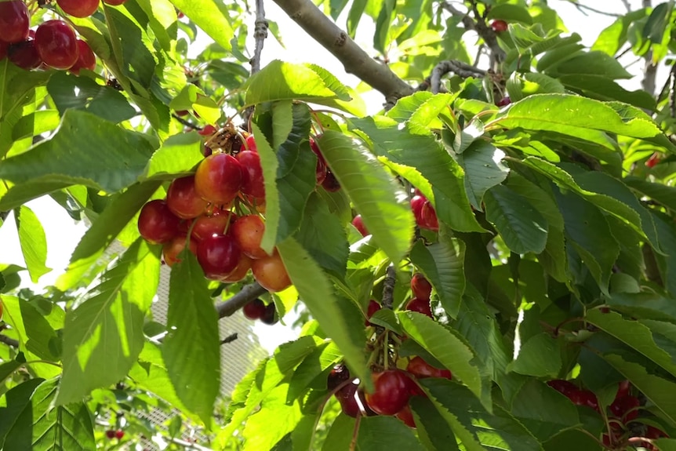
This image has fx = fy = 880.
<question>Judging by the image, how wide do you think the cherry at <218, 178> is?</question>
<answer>2.2cm.</answer>
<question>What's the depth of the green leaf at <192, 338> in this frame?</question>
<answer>39.1cm.</answer>
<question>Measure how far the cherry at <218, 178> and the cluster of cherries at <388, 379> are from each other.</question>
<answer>14.4cm.</answer>
